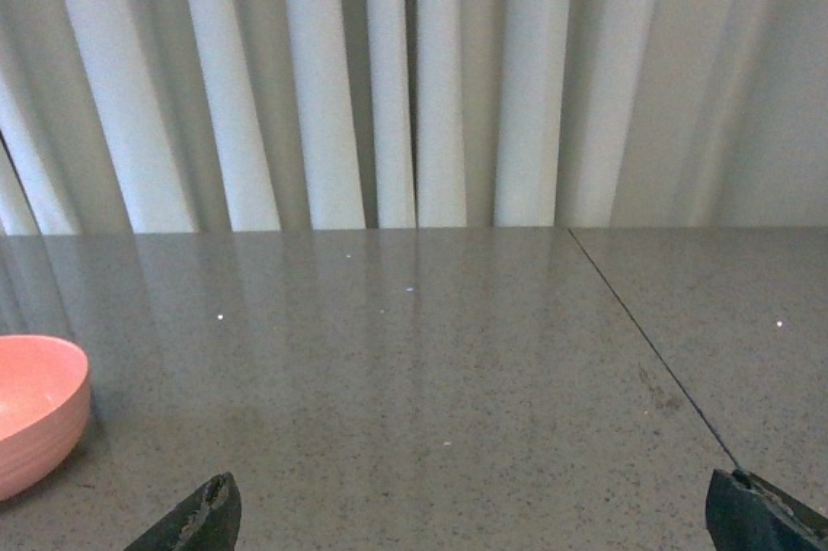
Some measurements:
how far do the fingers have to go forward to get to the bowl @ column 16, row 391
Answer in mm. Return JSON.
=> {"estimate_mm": 240}
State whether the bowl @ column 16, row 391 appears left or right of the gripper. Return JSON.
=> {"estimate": "left"}
